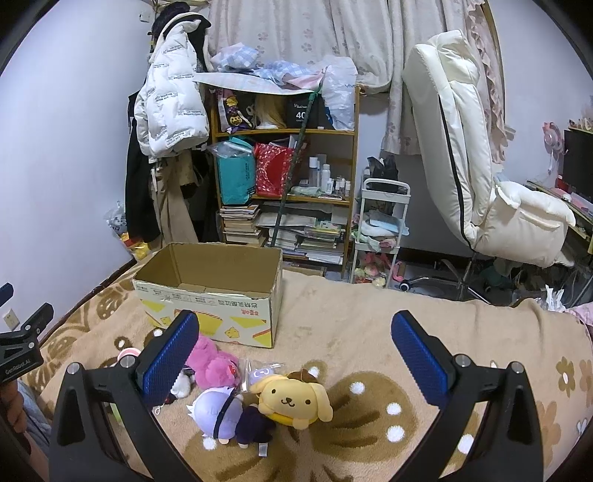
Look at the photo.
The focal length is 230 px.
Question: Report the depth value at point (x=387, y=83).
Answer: 83.2 cm

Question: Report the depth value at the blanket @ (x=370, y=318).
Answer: 41.6 cm

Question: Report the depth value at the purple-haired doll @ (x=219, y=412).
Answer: 21.5 cm

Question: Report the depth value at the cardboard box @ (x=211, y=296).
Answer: 30.0 cm

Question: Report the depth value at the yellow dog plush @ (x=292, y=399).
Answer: 23.6 cm

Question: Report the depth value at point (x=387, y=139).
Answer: 97.6 cm

